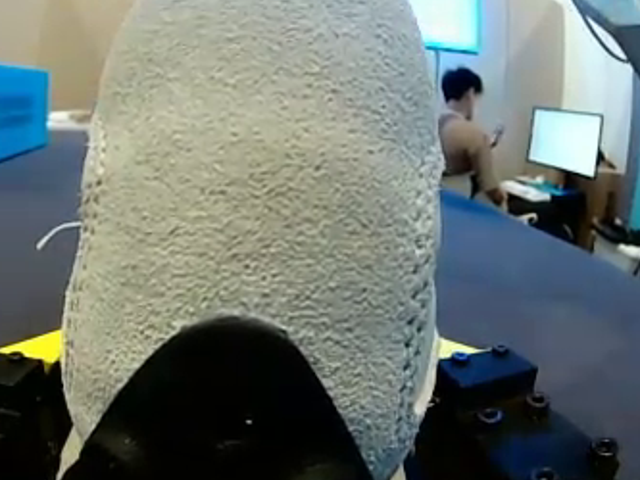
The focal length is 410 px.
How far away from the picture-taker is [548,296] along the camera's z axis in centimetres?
24.1

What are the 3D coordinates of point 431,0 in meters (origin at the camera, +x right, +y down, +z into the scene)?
(0.568, -1.063, 1.602)

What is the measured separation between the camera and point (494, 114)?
2260 millimetres

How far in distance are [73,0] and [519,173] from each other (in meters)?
3.181

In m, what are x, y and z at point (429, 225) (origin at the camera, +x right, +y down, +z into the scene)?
(0.019, -0.002, 0.068)

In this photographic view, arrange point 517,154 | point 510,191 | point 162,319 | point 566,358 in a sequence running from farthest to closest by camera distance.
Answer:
1. point 517,154
2. point 510,191
3. point 566,358
4. point 162,319

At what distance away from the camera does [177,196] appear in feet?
0.188

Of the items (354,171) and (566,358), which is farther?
(566,358)

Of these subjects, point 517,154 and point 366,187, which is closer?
point 366,187

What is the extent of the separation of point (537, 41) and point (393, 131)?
299.2 cm

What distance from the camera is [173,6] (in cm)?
5.8

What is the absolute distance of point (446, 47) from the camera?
163.9 centimetres

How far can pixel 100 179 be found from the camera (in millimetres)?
59

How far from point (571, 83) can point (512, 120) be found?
0.782 metres

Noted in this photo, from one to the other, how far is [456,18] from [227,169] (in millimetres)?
1923

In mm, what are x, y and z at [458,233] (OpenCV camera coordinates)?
(131, -3, 369)

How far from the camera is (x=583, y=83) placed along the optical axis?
94.11 inches

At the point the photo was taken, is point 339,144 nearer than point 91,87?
Yes

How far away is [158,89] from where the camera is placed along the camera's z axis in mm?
58

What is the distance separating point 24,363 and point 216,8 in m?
0.078

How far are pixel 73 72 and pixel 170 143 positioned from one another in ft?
8.964

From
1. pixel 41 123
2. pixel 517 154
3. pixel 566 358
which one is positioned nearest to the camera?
pixel 566 358

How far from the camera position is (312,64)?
6.1 centimetres
